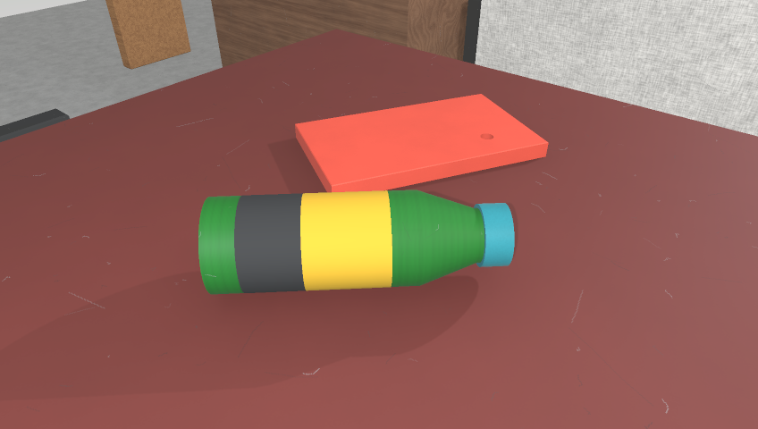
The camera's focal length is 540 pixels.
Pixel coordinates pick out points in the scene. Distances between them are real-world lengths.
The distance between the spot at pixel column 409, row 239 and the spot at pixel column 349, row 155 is 12.7 centimeters.
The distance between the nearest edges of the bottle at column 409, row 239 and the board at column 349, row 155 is 4.6 centimeters.
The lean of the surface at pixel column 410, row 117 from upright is 90 degrees.
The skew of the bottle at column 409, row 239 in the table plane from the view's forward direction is 87 degrees.
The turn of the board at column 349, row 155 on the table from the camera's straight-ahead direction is 69 degrees.
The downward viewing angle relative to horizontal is 35 degrees.
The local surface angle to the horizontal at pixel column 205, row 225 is 30 degrees.
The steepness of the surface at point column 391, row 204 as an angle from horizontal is 10 degrees.
